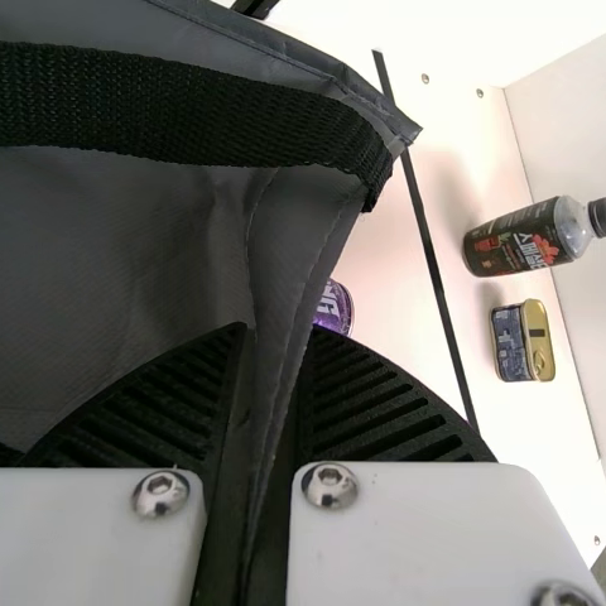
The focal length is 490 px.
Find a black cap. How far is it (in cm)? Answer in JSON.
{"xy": [604, 211], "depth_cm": 49.7}
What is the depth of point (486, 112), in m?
0.713
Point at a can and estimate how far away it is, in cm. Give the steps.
Location: (519, 327)
Edge pixels: (516, 305), (527, 380)
Size in pixels = √((527 − 516)² + (380 − 305)²) = 76 px
True size ≈ 8.7 cm
Distance from the camera = focal length × true size / size in pixels = 490 × 8.7 / 76 = 56.1 cm
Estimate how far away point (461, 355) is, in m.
0.553
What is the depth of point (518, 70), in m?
0.714
